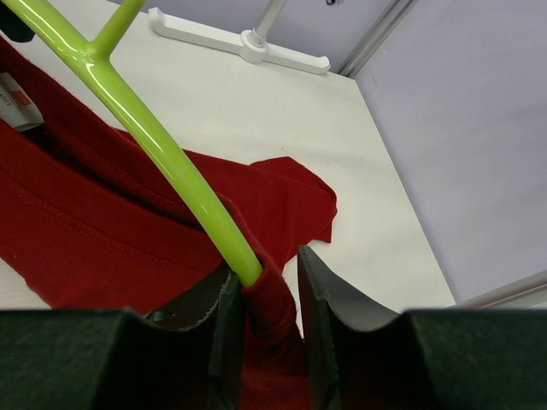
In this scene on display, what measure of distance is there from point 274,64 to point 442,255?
0.482m

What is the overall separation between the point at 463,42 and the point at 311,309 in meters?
0.664

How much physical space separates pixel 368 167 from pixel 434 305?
0.881 ft

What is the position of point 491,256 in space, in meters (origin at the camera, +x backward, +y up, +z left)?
(-0.536, -0.078, -0.346)

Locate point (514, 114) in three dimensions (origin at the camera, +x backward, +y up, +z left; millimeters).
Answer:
(-511, 145, -367)

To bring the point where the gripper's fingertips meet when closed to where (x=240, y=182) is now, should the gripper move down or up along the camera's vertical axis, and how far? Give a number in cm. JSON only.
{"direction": "up", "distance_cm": 5.3}

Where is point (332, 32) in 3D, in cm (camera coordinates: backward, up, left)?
(-71.3, 38.0, -12.0)

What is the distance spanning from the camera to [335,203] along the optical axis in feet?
1.671

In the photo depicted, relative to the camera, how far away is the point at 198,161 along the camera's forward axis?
412 mm

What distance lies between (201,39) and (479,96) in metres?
0.478

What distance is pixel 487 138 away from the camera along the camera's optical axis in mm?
545

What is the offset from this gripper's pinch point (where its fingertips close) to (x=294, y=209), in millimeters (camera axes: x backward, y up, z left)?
(-301, 18, -25)

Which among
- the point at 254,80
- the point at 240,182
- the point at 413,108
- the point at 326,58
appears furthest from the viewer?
the point at 326,58

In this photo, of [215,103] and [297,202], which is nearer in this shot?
[297,202]

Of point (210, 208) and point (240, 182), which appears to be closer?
point (210, 208)

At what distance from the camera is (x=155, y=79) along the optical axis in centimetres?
48.3

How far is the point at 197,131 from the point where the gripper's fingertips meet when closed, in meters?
0.366

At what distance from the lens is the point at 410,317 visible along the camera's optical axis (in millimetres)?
34

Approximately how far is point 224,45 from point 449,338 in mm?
638

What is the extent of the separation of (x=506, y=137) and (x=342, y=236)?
30.2 centimetres

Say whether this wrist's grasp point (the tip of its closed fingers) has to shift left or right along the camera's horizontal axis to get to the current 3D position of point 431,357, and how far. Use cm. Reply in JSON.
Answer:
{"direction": "right", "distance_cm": 1.6}

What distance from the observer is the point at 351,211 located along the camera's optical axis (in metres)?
0.555

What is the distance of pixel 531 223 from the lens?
490mm

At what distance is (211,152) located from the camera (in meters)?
0.468

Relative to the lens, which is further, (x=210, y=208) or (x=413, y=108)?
(x=413, y=108)

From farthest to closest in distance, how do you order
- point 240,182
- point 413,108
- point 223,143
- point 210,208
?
point 413,108
point 223,143
point 240,182
point 210,208

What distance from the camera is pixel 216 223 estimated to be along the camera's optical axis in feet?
0.330
